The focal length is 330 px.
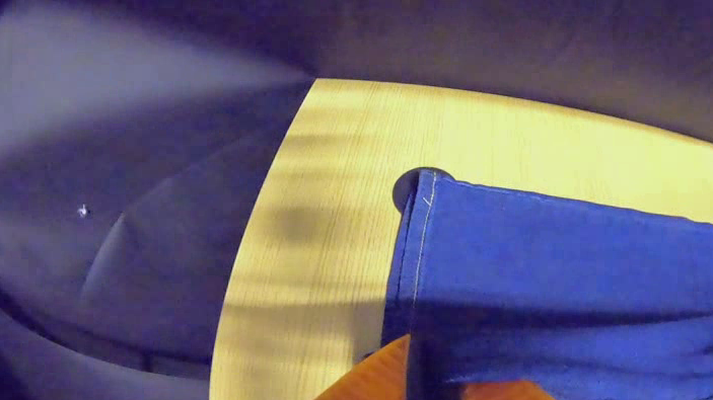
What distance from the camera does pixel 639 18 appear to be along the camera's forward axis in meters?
0.122

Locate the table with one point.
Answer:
[312, 228]

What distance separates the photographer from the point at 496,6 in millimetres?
168

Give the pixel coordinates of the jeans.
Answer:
[597, 298]

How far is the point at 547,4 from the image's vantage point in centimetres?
15.0

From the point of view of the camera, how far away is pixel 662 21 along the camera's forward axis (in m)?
0.112

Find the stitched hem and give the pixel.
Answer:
[416,247]

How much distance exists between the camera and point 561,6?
0.478ft

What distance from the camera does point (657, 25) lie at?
119mm
